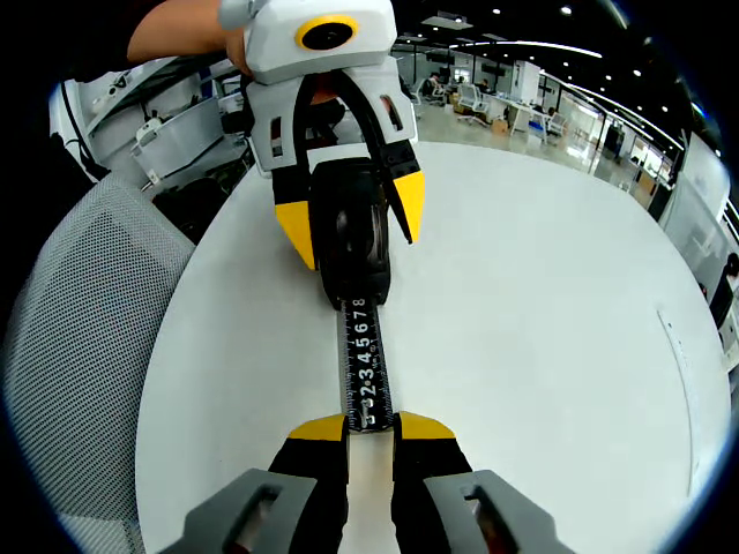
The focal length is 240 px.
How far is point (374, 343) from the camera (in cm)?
14.1
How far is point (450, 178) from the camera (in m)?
0.285
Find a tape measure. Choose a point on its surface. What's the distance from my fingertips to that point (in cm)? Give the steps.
Where the fingertips would meet: pixel (378, 404), depth ≈ 12.5 cm
Tape measure: pixel (365, 369), depth ≈ 13.0 cm
Forward = object depth − fingertip depth = 13.0 − 12.5 = 0.5 cm
Right of the fingertips ≈ -0.7 cm
Down from the fingertips ≈ -2.0 cm
Distance = √(forward² + right² + down²) = √(0.5² + (-0.7)² + (-2.0)²) = 2.2 cm
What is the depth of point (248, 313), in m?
0.171
